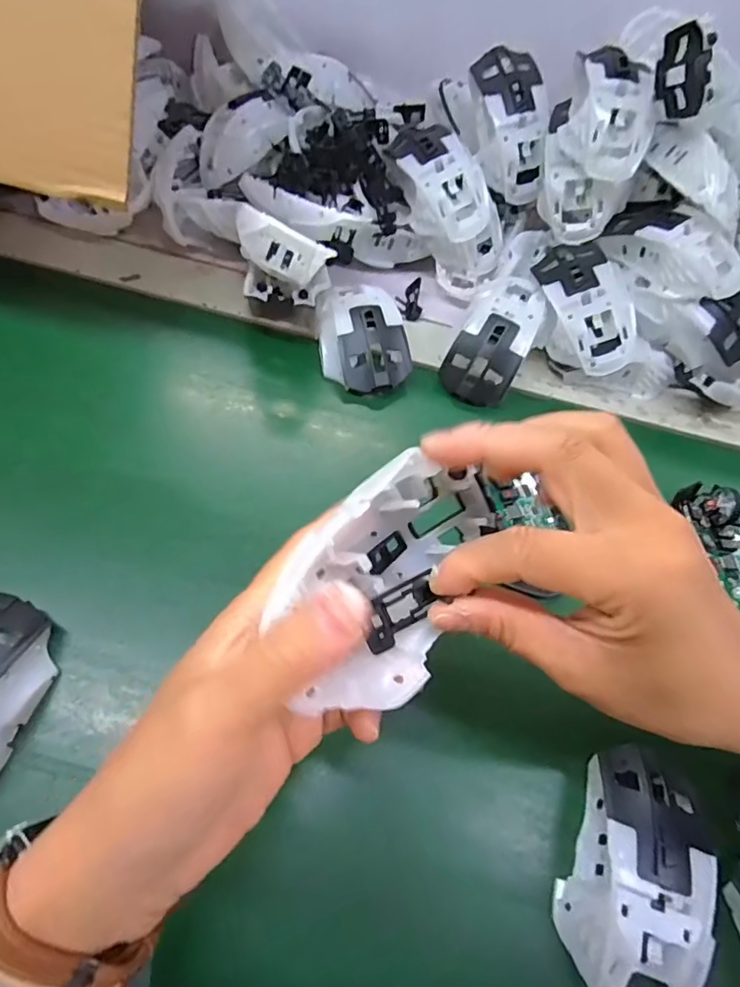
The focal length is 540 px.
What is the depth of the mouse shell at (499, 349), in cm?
43.2
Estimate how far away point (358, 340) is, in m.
0.400
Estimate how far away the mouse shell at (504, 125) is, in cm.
43.7
